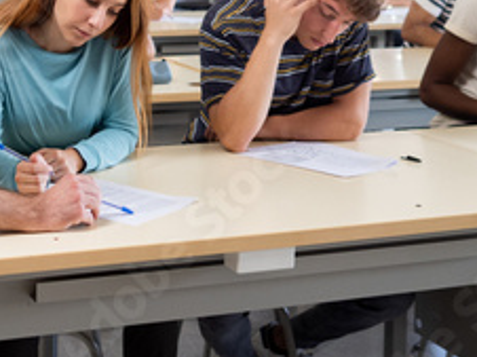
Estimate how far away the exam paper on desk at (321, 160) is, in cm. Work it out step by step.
Endpoints: (257, 145), (383, 170)
Physical size ≈ 28.5 cm
Size in the image = √((383 − 257)² + (170 − 145)²) = 128 px
Focal length ≈ 1110 px
Depth = focal length × physical size / size in the image = 1110 × 28.5 / 128 = 247.1 cm
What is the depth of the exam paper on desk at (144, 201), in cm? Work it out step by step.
Endpoints: (96, 181), (193, 201)
Physical size ≈ 18.3 cm
Size in the image = √((193 − 96)² + (201 − 181)²) = 99 px
Depth = focal length × physical size / size in the image = 1110 × 18.3 / 99 = 205.2 cm
